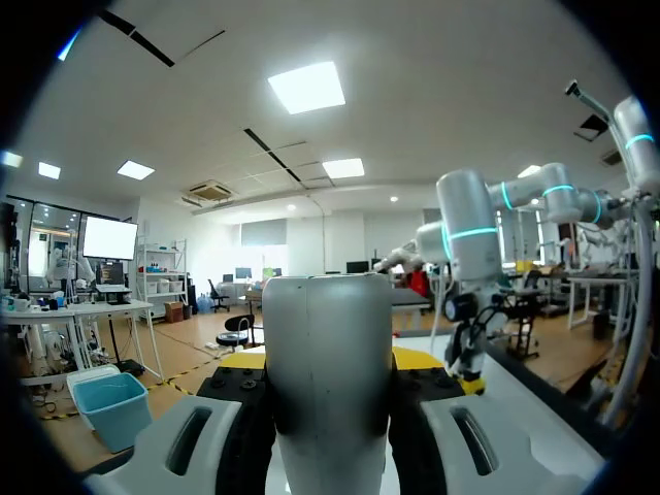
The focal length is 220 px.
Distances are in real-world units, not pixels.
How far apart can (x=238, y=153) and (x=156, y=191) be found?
2.27 metres

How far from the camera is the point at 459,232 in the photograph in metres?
0.31

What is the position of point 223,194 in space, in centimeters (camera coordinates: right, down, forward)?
(-228.3, -124.1, 392.9)

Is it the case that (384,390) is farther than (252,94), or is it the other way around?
(252,94)

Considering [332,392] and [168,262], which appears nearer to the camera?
[332,392]

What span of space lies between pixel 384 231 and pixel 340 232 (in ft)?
3.27

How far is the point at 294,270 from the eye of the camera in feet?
16.60

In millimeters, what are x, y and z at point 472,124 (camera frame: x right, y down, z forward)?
(1663, -1581, 1893)

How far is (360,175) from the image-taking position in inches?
144.19

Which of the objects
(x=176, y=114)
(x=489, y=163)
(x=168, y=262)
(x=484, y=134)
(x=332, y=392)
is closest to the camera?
(x=332, y=392)

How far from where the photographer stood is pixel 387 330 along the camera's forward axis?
0.08 metres

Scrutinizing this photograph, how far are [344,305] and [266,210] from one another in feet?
17.08

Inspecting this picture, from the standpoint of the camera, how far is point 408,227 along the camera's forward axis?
4832mm

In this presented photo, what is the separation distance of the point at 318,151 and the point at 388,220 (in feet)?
8.66

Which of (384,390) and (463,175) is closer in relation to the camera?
(384,390)

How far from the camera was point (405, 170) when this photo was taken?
3400 mm

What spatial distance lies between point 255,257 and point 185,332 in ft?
8.97

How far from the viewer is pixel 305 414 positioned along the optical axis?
2.69 inches

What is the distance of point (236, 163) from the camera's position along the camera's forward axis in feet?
9.41

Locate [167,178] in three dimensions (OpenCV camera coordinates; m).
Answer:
(-2.894, -1.318, 2.784)

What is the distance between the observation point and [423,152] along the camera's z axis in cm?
274.9

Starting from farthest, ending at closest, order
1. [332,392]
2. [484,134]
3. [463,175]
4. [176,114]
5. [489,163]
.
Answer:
[489,163], [484,134], [176,114], [463,175], [332,392]

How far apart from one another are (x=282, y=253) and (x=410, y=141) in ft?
12.37
